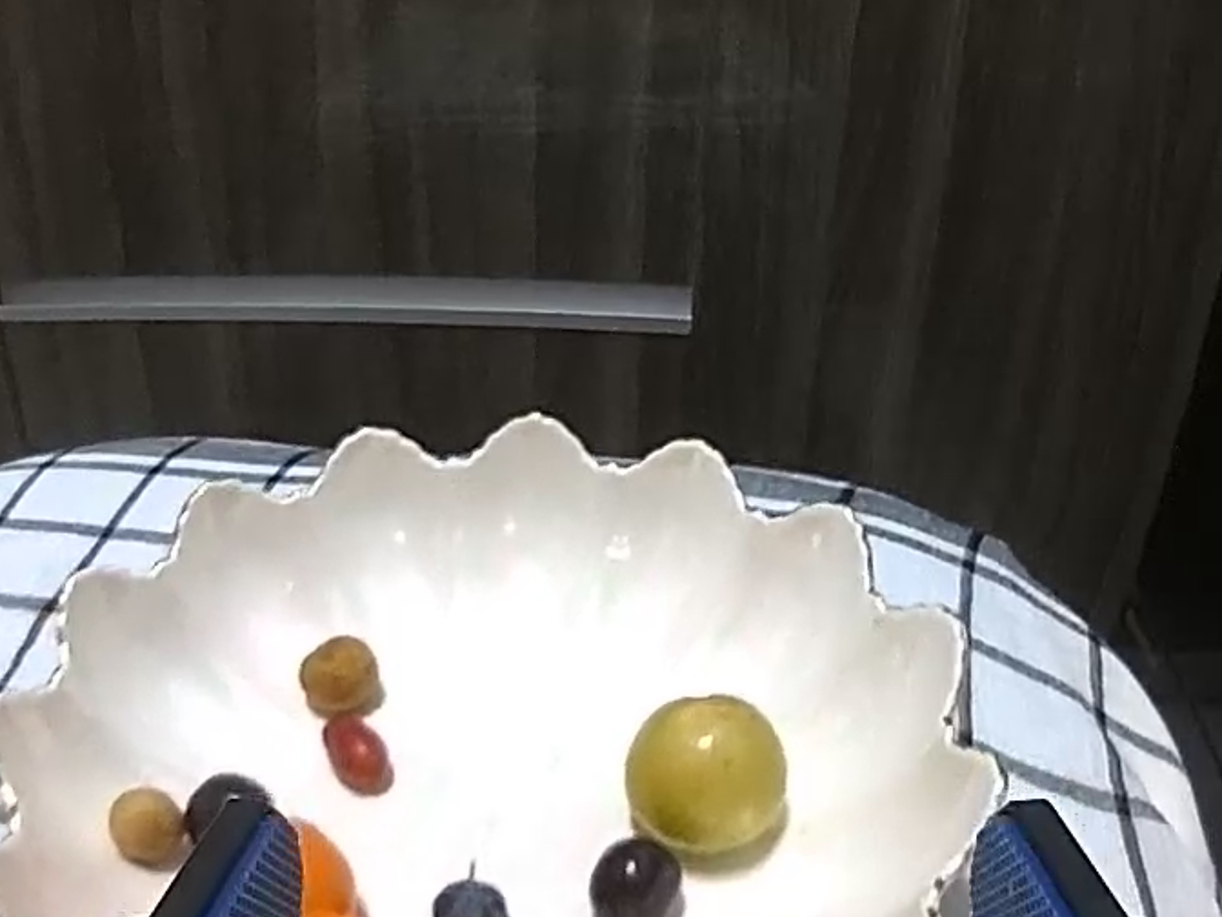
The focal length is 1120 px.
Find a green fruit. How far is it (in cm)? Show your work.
Pixel: (706, 759)
Endpoints: (626, 775), (784, 775)
Size in pixels = 784 - 626 = 158 px
Physical size ≈ 4.6 cm
Distance from the camera = focal length * physical size / size in pixels = 1120 * 4.6 / 158 = 32.6 cm
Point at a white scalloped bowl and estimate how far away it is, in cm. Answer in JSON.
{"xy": [533, 595], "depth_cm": 40.7}
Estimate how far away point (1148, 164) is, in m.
0.757
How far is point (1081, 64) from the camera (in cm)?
71.8
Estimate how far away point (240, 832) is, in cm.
10.5
